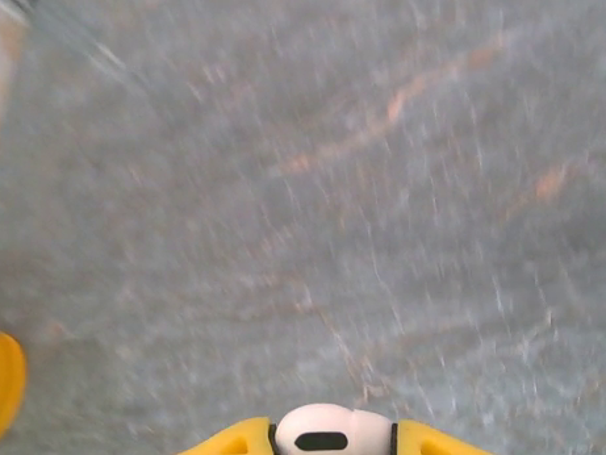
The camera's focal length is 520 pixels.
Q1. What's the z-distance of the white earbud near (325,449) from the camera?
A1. 0.083 m.

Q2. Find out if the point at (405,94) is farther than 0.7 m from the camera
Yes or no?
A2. No.

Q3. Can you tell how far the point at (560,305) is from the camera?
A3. 0.250 m.

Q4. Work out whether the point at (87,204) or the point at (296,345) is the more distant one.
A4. The point at (87,204).

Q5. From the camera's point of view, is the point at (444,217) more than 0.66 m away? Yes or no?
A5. No.

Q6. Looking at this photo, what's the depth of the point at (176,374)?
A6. 0.348 m.

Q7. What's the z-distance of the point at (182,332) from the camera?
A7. 0.359 m.

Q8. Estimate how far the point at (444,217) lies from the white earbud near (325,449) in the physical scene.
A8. 0.232 m.

